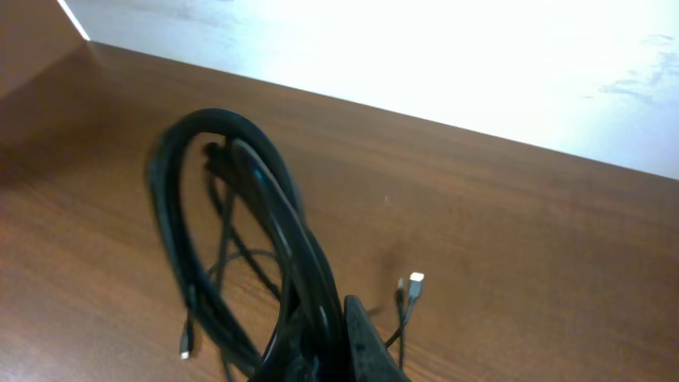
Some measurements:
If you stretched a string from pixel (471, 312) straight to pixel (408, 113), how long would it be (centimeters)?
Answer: Somewhere around 37.2 cm.
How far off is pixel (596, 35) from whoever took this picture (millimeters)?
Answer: The camera is 432 mm from pixel (596, 35).
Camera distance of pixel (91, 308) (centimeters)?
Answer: Approximately 47.9 cm.
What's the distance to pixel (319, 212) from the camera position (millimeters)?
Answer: That's 545 mm.
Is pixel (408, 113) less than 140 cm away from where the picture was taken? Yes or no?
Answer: yes
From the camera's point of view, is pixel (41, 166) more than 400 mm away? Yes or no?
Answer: yes
